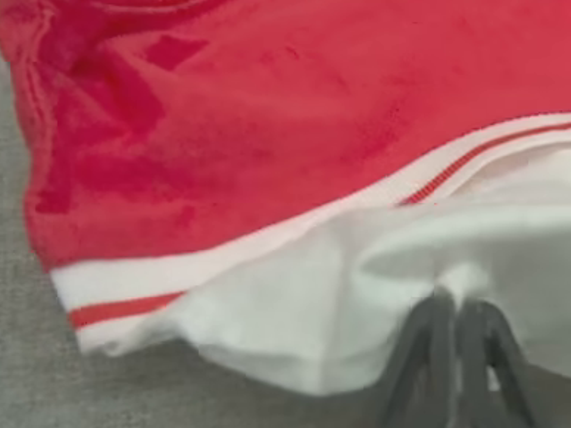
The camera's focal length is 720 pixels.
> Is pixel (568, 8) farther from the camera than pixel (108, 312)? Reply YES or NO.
YES
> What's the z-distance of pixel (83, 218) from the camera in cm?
15.4
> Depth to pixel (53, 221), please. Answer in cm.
15.0
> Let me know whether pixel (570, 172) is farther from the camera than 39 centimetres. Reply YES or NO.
NO
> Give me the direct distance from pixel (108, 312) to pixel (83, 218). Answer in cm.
2.1
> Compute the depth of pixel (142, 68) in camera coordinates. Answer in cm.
17.3
